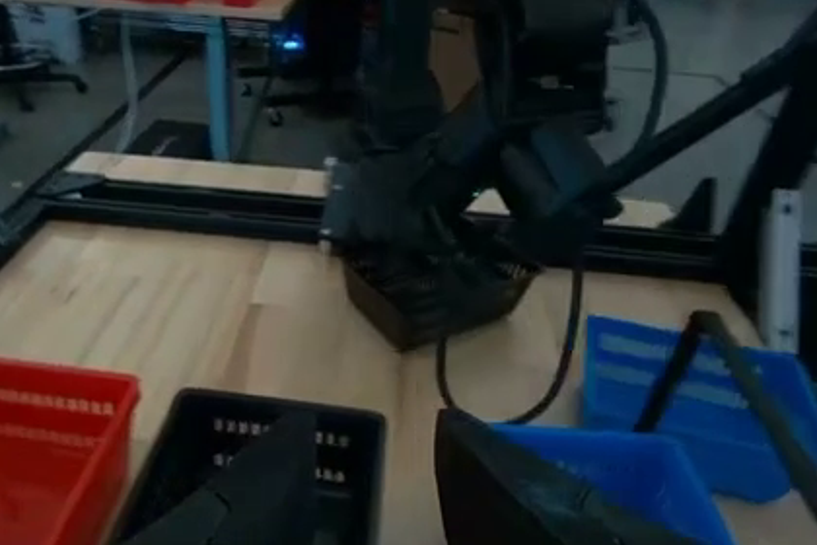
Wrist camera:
<question>In the wrist view, how should the gripper be shifted to sit in line with the blue basket near column 736, row 452, in centimetres? Roughly is fine. Tell me briefly.</question>
<answer>25cm to the right and 15cm down.</answer>
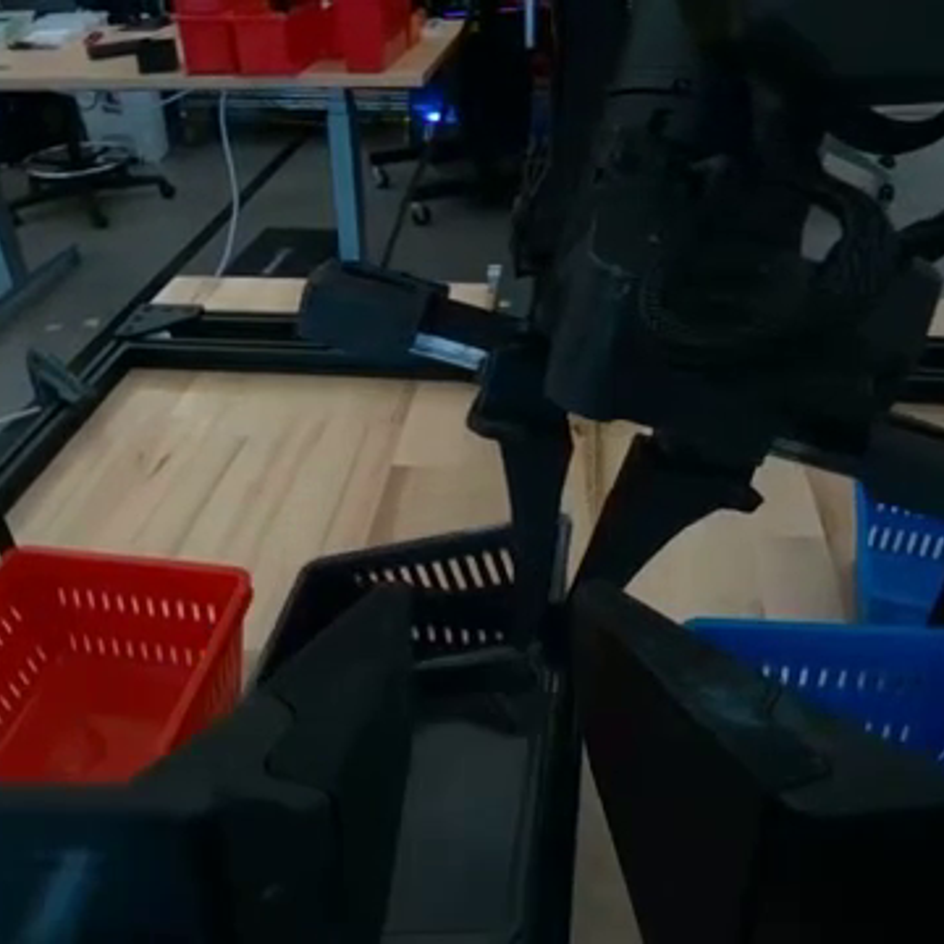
<question>In the wrist view, how should the gripper be shifted to sit in line with the blue basket near column 921, row 683, in centimetres? Roughly is fine. Tell me briefly.</question>
<answer>17cm to the right and 12cm down.</answer>
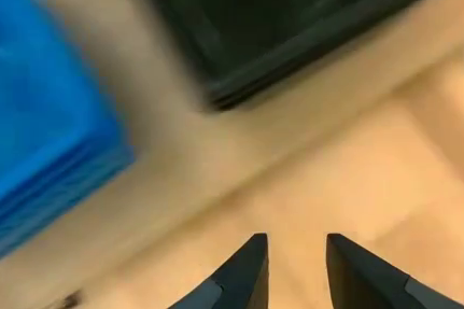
<question>In the wrist view, how should the gripper be shifted to sit in line with the blue basket near column 26, row 144, in centimetres? Roughly is fine. Tell me briefly.</question>
<answer>13cm to the left and 1cm up.</answer>
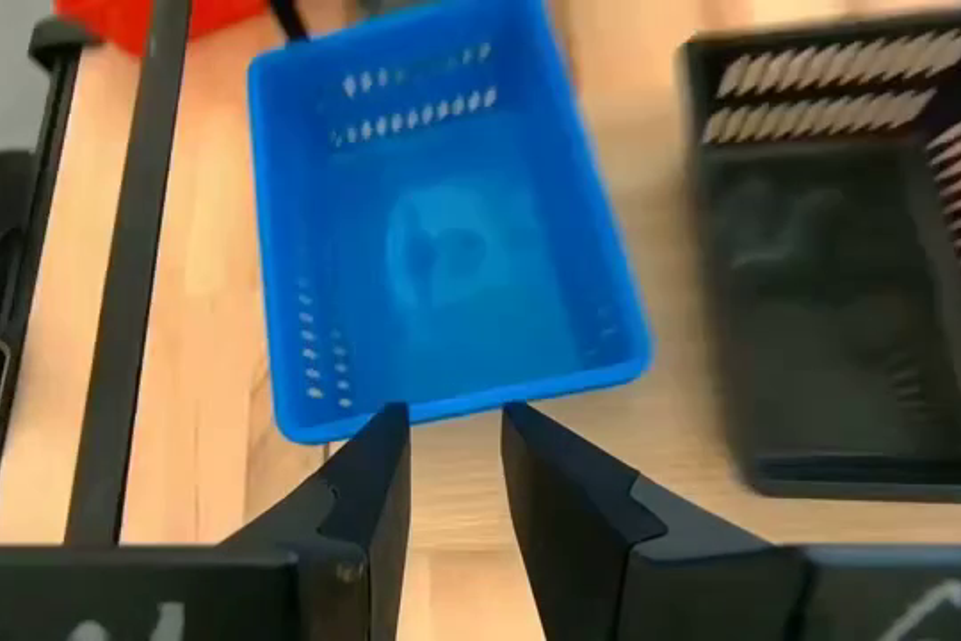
<question>In the wrist view, how should the gripper be shifted to sit in line with the black basket near column 837, row 105, in centimetres? Roughly is fine. Tell me briefly.</question>
<answer>15cm to the right and 6cm up.</answer>
